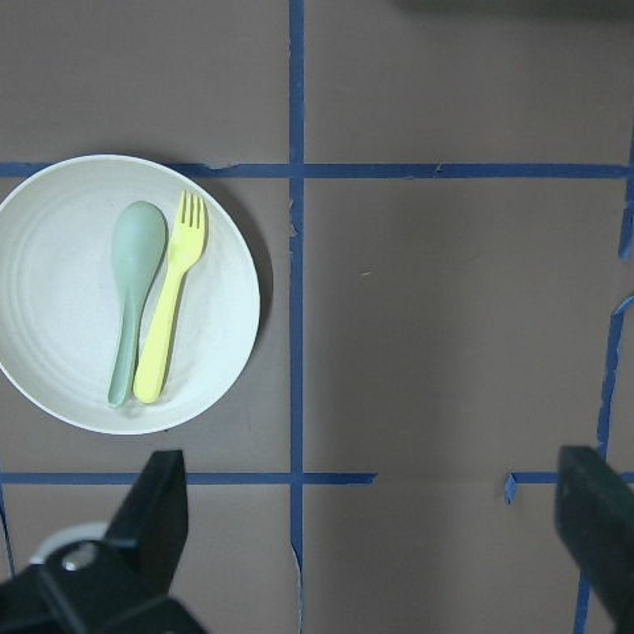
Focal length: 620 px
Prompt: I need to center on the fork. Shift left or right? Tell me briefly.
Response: The fork lies to the gripper's left.

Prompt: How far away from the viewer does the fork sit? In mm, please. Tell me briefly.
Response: The depth of the fork is 447 mm.

